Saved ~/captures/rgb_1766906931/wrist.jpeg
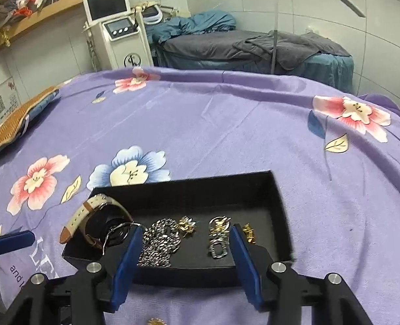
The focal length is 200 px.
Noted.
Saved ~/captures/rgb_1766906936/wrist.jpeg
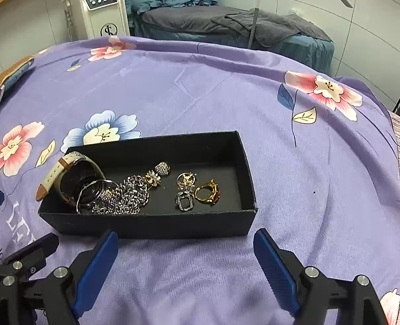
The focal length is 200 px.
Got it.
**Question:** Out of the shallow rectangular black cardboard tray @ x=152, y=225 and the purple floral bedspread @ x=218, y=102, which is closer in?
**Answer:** the shallow rectangular black cardboard tray

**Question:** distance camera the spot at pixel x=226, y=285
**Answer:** 13.5 centimetres

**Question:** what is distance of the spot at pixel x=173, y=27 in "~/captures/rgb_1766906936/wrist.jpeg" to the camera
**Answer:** 109.3 centimetres

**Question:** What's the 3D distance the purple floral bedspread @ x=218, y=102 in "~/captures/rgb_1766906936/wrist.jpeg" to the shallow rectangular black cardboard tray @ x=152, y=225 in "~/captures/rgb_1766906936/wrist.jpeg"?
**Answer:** 23.3 centimetres

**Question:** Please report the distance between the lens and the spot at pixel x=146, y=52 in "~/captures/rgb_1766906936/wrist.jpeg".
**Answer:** 47.9 centimetres

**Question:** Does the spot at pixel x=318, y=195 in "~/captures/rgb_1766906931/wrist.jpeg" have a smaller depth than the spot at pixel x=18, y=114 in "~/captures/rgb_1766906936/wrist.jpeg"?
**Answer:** yes

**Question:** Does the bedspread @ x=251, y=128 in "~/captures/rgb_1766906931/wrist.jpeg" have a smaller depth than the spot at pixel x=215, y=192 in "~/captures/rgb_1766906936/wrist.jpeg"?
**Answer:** no

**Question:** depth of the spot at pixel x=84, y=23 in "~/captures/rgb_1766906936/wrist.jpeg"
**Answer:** 96.5 centimetres

